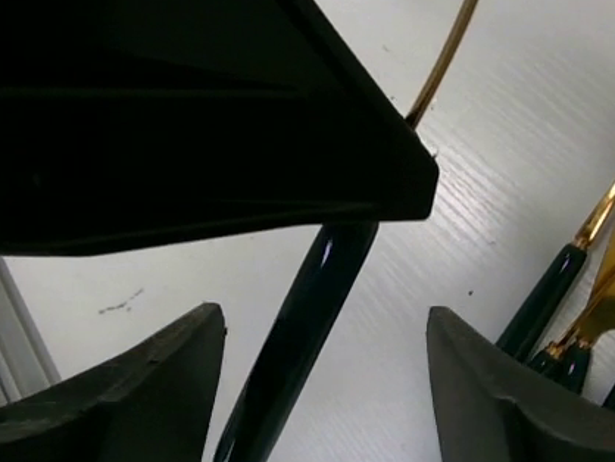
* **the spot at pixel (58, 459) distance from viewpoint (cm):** 6.7
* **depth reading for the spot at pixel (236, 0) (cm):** 9.1
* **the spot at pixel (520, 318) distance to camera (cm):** 24.4
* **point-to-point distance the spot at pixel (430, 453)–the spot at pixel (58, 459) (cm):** 22.4
